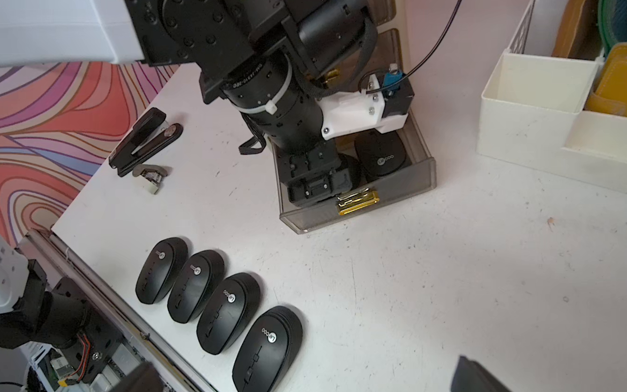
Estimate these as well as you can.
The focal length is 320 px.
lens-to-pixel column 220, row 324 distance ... 39.0 cm
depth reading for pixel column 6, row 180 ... 60.5 cm
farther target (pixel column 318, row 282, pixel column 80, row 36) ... pixel column 318, row 282
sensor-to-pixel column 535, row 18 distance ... 38.6 cm
